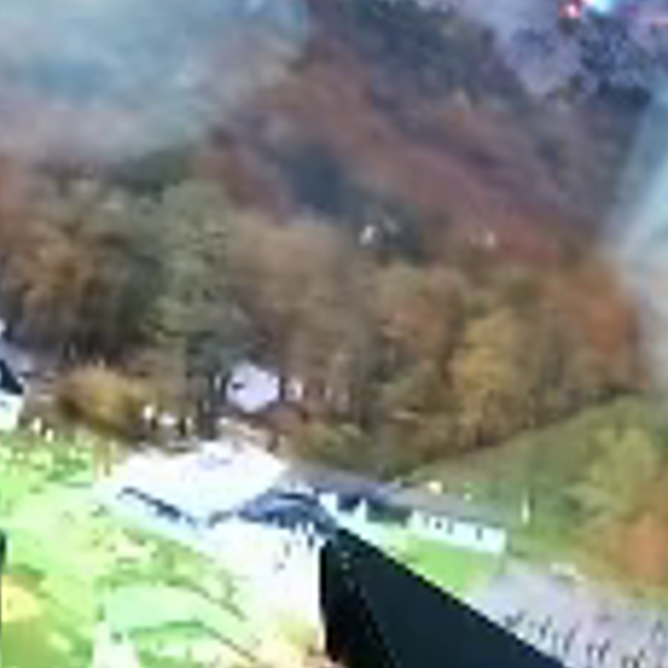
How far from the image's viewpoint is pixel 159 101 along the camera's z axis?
64.6 centimetres

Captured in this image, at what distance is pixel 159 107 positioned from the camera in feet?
2.118

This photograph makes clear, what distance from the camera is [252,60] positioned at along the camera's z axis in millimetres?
662

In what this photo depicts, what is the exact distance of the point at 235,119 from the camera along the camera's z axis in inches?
25.63

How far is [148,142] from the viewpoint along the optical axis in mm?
639

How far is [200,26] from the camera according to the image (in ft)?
2.174

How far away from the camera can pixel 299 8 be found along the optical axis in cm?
67.5

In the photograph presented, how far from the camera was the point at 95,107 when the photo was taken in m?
0.639

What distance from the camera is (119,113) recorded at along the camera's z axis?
2.101 feet
